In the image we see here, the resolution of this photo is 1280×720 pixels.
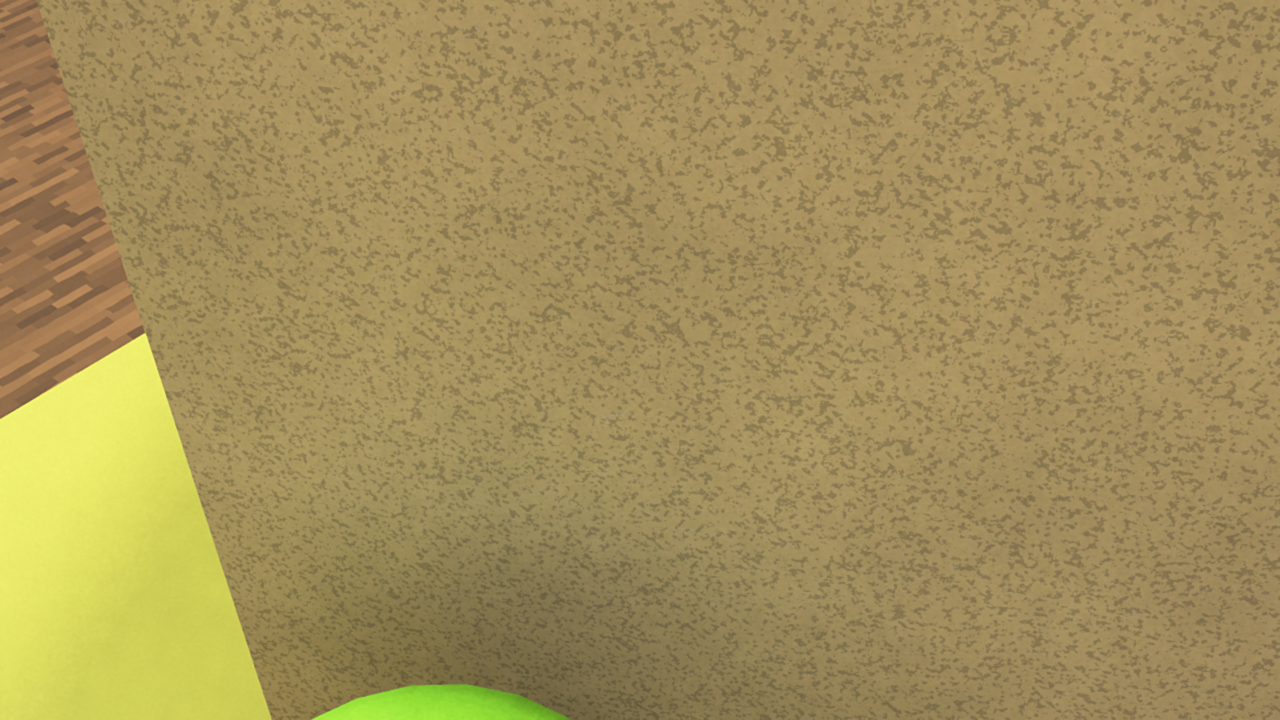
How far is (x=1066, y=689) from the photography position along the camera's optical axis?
0.231 metres

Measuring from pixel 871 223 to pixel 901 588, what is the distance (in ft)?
0.216

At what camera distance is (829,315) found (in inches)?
7.67

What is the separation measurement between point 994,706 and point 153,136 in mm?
150

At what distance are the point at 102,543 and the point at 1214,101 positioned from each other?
0.262m

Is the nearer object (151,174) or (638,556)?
(151,174)

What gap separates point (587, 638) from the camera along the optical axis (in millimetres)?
252

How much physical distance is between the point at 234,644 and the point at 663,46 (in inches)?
7.54

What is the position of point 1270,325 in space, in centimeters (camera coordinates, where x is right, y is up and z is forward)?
(7.4, 0.4, 18.0)

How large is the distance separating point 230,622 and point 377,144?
0.160m

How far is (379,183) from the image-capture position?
0.651 ft

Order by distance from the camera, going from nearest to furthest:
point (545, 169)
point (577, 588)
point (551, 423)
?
1. point (545, 169)
2. point (551, 423)
3. point (577, 588)

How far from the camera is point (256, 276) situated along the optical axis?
215 mm

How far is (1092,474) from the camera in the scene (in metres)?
0.202

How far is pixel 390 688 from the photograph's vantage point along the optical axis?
275mm

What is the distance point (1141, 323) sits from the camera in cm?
18.4

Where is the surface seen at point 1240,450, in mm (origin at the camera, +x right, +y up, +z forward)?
(76, -11, 193)

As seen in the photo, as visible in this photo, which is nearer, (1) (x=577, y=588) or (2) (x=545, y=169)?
(2) (x=545, y=169)

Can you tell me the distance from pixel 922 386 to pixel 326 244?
0.270 ft

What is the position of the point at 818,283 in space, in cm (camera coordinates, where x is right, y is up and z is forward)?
(2.2, 1.0, 19.2)

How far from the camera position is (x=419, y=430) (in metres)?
0.228

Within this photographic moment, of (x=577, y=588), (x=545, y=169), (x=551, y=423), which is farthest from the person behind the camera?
(x=577, y=588)

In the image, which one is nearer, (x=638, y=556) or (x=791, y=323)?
(x=791, y=323)
